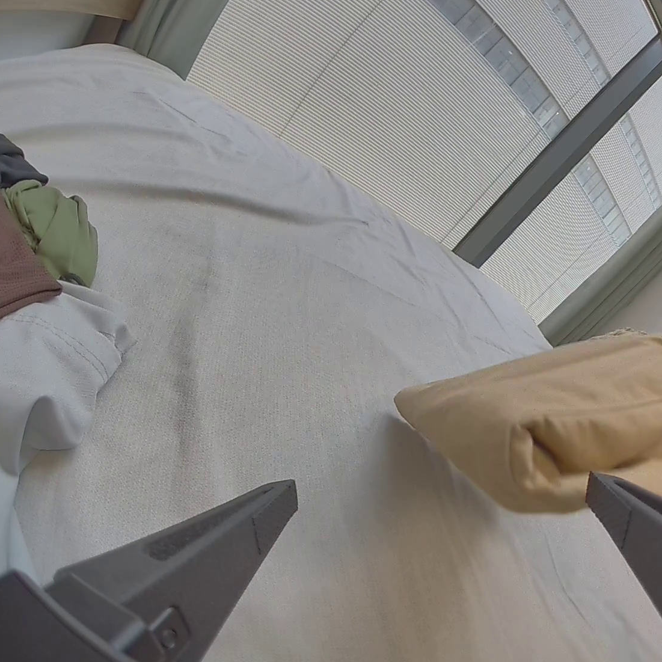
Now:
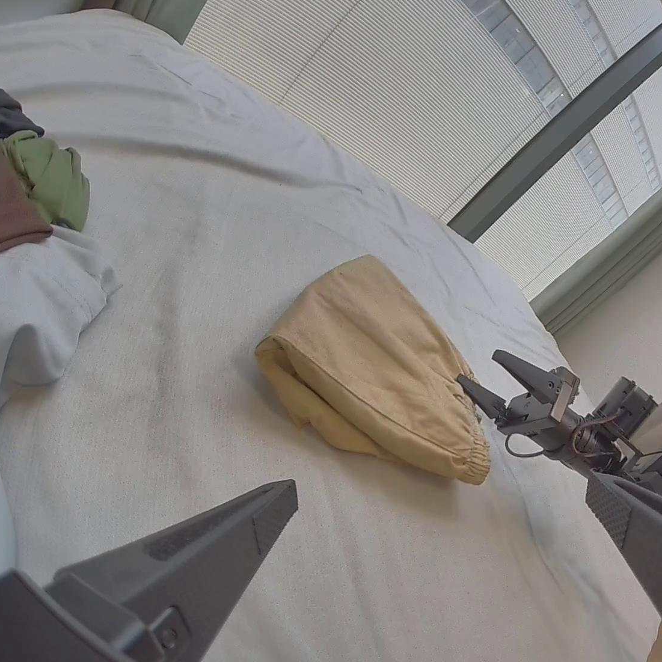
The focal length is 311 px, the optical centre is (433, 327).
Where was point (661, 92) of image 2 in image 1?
[656, 106]
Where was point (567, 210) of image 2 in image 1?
[570, 230]
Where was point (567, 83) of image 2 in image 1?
[562, 102]
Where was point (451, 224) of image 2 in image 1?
[456, 251]
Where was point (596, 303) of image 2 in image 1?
[604, 321]
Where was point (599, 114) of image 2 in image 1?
[597, 134]
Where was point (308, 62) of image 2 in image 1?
[310, 96]
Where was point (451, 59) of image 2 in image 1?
[450, 87]
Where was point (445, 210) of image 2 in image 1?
[448, 235]
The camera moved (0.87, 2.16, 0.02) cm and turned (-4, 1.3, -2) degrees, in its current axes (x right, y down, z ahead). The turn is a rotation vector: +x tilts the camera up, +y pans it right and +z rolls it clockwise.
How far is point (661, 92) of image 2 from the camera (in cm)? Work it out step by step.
Same point in image 1: (656, 106)
Lens distortion: too large to triangulate
Depth ≈ 113.9 cm
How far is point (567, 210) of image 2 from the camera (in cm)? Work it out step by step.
Same point in image 1: (570, 230)
Lens distortion: too large to triangulate
Depth ≈ 151.5 cm
